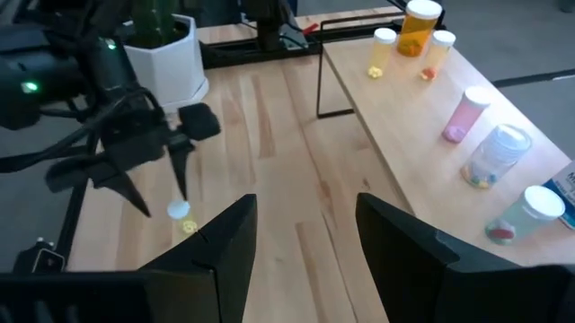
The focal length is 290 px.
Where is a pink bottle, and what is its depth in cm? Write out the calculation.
Location: (473, 103)
Edges: (445, 139), (484, 89)
Size in pixels = √((484 − 445)² + (139 − 89)²) = 63 px
Actual size ≈ 6.4 cm
Depth = focal length × actual size ÷ size in pixels = 290 × 6.4 ÷ 63 = 29.5 cm
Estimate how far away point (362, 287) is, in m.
0.374
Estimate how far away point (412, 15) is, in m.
0.390
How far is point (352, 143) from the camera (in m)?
0.524
